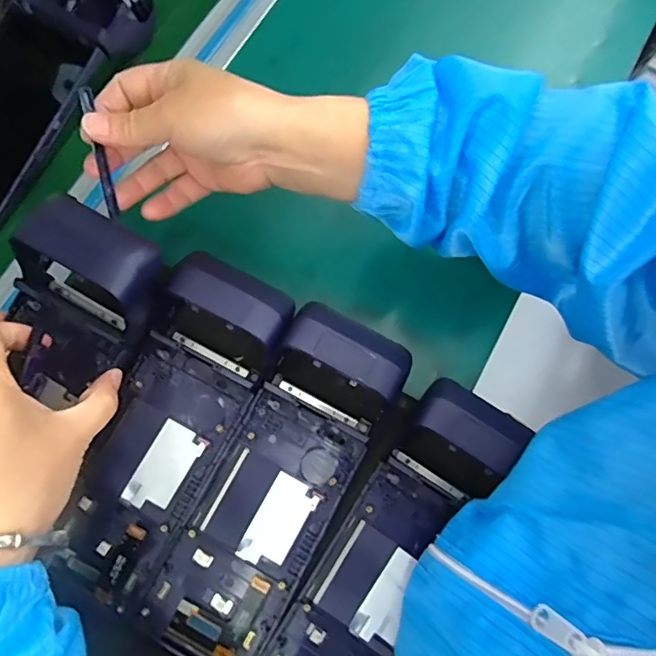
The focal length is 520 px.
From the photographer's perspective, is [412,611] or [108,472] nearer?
[412,611]

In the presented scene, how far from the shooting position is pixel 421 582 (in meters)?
0.28

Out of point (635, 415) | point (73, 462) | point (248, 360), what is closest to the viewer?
point (635, 415)

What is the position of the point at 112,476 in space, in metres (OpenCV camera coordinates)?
(-0.138, 0.095, 0.335)

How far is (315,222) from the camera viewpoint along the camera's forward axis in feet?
1.35

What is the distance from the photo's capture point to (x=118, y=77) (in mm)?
311

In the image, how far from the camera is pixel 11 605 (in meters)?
0.23

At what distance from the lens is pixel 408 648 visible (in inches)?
10.80

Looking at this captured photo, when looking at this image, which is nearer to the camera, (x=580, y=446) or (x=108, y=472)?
(x=580, y=446)

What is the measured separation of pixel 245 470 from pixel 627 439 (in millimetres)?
222

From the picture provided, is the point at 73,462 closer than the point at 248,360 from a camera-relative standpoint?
Yes

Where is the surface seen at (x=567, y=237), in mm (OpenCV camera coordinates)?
(137, -52, 296)

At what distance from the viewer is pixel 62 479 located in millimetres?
271

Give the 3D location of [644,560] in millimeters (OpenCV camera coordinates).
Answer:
(122, 89, 197)

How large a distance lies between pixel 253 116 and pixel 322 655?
0.32 m

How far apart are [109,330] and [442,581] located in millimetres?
244

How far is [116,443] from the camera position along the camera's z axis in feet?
1.12

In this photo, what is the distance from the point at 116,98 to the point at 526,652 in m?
0.35

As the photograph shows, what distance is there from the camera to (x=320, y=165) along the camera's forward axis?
0.948 feet

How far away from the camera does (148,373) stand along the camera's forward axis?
1.148 feet

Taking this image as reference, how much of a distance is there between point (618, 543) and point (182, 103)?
0.30 m

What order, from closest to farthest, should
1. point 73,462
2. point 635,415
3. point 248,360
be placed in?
point 635,415, point 73,462, point 248,360

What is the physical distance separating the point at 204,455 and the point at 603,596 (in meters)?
0.23
